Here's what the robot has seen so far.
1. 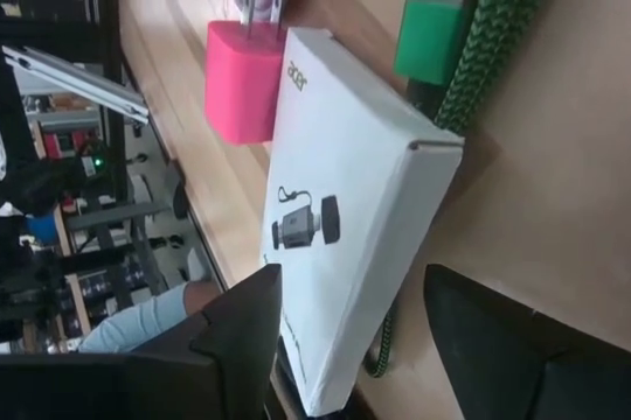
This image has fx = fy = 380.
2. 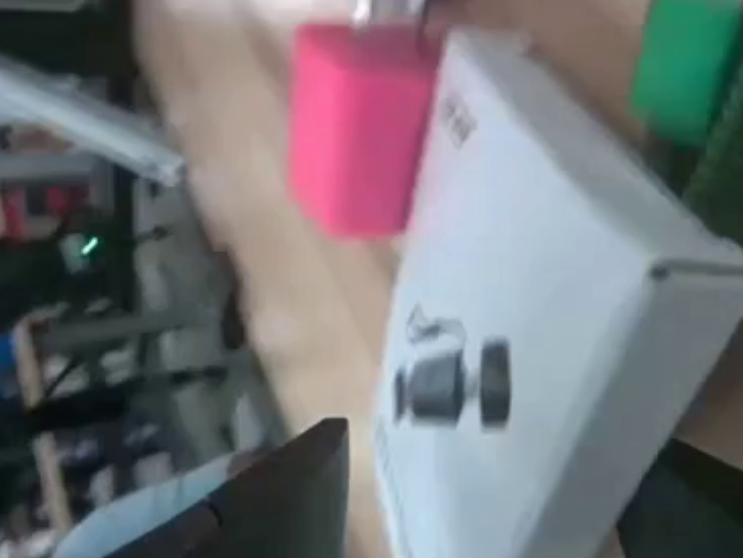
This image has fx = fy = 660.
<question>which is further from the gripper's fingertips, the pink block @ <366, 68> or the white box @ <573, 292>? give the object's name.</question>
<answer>the pink block</answer>
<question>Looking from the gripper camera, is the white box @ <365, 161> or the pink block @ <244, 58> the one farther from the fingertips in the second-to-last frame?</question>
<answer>the pink block</answer>
